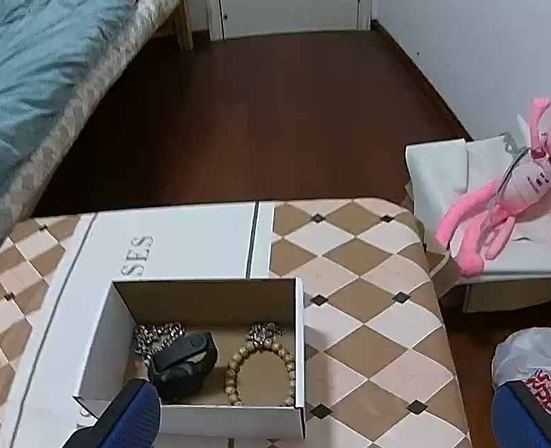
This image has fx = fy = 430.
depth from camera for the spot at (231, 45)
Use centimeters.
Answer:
228.2 cm.
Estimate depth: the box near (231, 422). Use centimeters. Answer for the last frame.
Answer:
30.2 cm.
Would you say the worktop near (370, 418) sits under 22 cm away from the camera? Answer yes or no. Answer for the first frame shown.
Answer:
No.
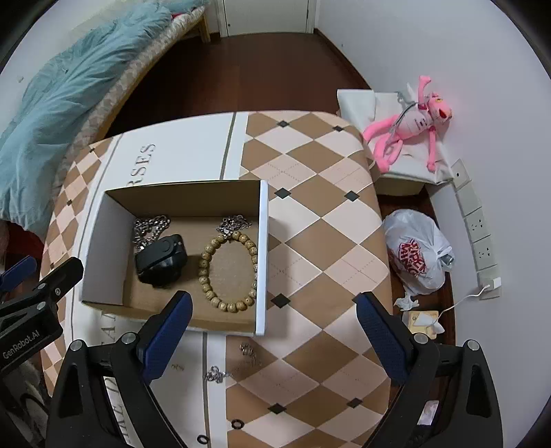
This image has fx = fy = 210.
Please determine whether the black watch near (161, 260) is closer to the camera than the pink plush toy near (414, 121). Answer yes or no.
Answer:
Yes.
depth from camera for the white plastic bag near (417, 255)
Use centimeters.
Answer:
48.0 cm.
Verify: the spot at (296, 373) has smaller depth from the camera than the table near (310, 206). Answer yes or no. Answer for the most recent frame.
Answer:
Yes.
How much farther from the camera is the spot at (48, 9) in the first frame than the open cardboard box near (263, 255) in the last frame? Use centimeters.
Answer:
105.3 cm.
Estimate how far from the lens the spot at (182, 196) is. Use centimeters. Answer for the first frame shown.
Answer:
131.7 cm.
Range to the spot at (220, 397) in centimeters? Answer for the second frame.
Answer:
17.0 cm.
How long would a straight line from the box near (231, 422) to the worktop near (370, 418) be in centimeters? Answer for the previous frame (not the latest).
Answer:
12.1 cm.
